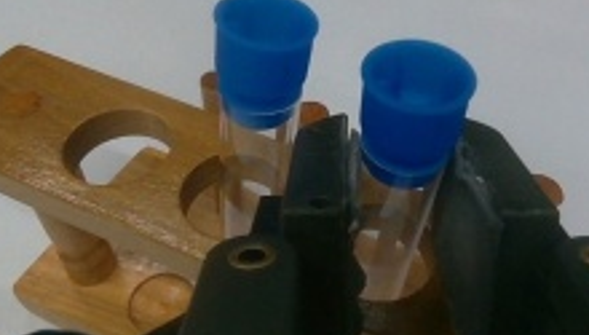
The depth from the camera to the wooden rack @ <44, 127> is 13.1 cm.
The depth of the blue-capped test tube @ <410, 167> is 7.5 cm.
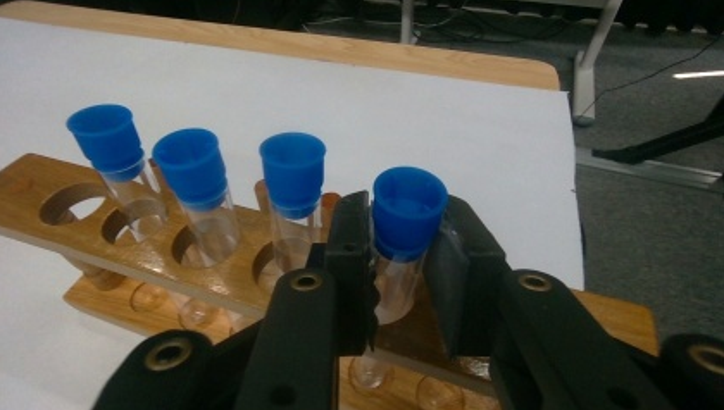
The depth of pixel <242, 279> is 11.6 cm.
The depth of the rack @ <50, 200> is 14.2 cm.
